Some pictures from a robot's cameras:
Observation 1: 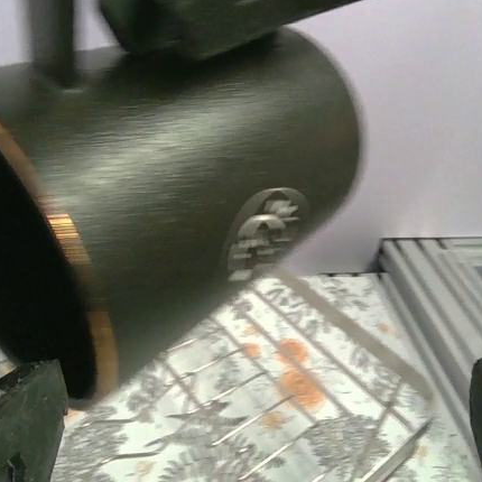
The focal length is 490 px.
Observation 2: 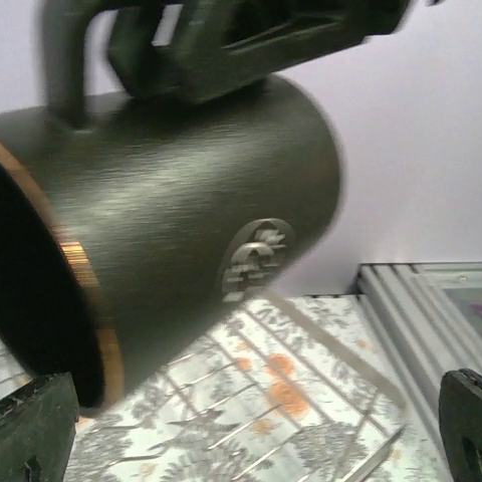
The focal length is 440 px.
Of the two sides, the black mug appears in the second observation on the left.
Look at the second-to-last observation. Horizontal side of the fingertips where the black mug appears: left
